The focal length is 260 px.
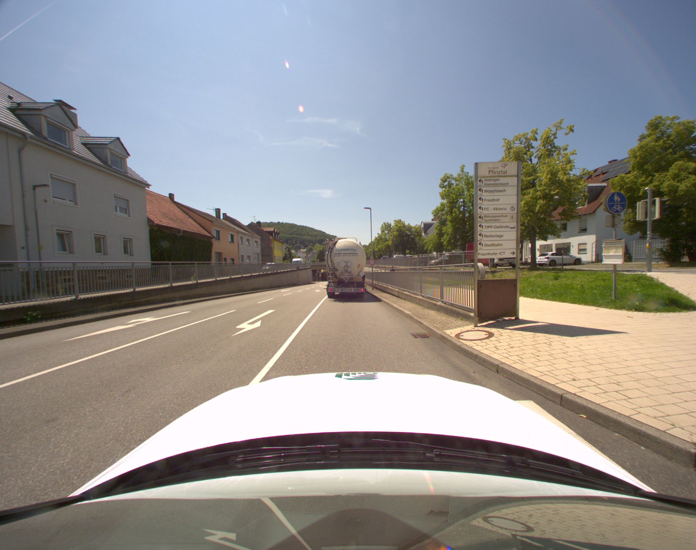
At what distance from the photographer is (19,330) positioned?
22.2ft

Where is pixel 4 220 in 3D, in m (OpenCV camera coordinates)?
(-15.92, -2.37, 11.90)

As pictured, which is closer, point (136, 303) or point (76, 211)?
point (136, 303)

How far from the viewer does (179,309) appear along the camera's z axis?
468 inches

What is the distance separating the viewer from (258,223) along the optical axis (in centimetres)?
6656

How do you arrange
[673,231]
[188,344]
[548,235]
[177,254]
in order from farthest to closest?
[548,235] → [177,254] → [673,231] → [188,344]

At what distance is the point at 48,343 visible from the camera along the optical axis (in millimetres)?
6004

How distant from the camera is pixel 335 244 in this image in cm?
1567

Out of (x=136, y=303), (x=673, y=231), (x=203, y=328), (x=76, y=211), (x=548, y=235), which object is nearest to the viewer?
(x=203, y=328)

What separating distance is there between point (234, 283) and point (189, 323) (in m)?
14.8

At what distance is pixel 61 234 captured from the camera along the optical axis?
1457cm

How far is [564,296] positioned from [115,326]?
14.1 meters

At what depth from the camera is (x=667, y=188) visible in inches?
603

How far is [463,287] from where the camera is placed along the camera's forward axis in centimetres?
734

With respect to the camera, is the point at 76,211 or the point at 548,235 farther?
the point at 548,235

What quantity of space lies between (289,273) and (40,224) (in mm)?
31772

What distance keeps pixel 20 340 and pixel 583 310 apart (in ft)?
45.2

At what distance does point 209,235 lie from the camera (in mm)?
31095

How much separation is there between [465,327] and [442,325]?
620mm

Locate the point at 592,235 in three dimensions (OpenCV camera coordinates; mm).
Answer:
(26231, -4124, 28502)

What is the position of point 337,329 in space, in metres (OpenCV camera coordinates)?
(-0.42, 1.53, 7.17)

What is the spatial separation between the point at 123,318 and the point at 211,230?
2568 cm

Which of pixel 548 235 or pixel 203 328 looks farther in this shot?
pixel 548 235
